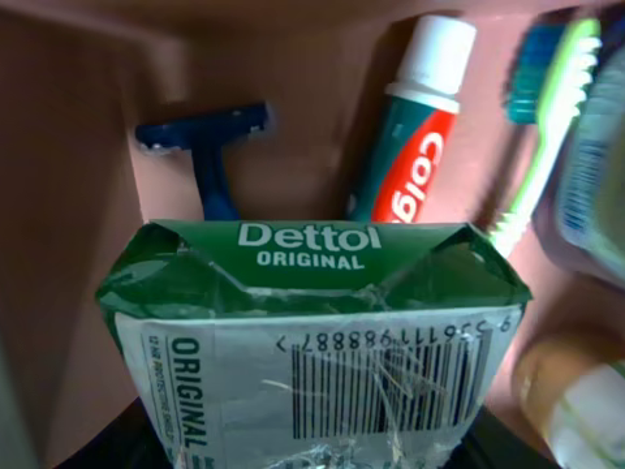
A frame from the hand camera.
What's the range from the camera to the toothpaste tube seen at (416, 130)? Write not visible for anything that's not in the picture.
12.0 cm.

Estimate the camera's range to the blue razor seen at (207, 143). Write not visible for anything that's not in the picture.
13.0 cm.

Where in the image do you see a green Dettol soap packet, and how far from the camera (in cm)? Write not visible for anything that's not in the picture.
(307, 332), 5.3 cm

